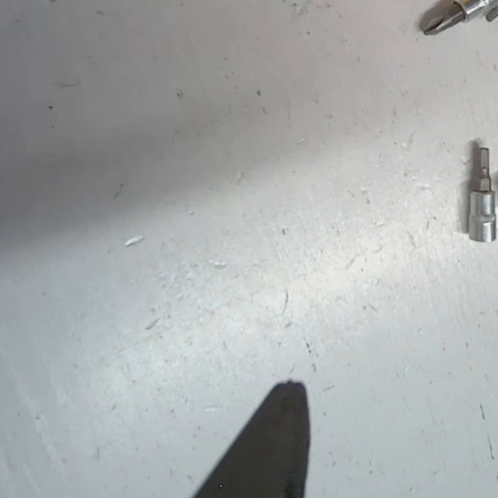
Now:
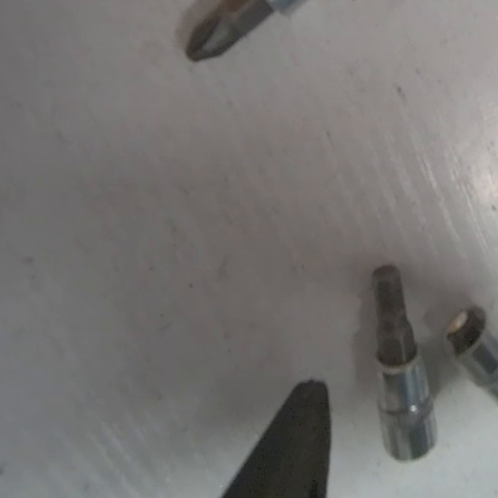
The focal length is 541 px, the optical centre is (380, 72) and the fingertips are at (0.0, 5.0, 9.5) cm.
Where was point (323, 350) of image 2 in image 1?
[445, 190]
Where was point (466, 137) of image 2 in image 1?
out of view
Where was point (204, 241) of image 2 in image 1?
[405, 121]
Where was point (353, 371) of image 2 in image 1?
[456, 202]
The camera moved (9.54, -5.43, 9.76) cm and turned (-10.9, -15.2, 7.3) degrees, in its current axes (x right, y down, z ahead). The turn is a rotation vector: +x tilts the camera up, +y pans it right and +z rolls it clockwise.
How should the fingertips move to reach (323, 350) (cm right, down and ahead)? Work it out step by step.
In image 1: (445, 190)
Lens distortion: small
Without the rotation = (445, 190) rotated by (10.9, 15.2, -7.3) degrees = (605, 70)
Parallax in x = 605 − 323 = 282 px
Pixels from centre = 605 − 380 = 225 px
Depth = (focal length × move right − pixels from centre × move ahead) / parallax = (541 × 9.54 − 225 × 9.76) / 282 = (5161.14 − 2196) / 282 = 2965.14 / 282 = 10.5 cm
Right of the camera ≈ -1.1 cm
Down from the camera ≈ 5.1 cm
From the fingertips = (right, down, depth) − fingertips = (-1.1, 5.1, 10.5) − (0.0, 5.0, 9.5) = (-1.1, 0.1, 1.0) cm
Is that point where the fingertips would close? maybe
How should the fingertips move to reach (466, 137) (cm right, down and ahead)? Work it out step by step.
In image 1: out of view, so can't triangulate
Depth ≈ 10.0 cm
Right of the camera = (x − centre x) × depth / focal length = (466 − 380) × 10.0 / 541 = 1.6 cm
Down from the camera = (y − centre y) × depth / focal length = (137 − 72) × 10.0 / 541 = 1.2 cm
From the fingertips = (right, down, depth) − fingertips = (1.6, 1.2, 10.0) − (0.0, 5.0, 9.5) = (1.6, -3.8, 0.5) cm
Is that point where the fingertips would close? no
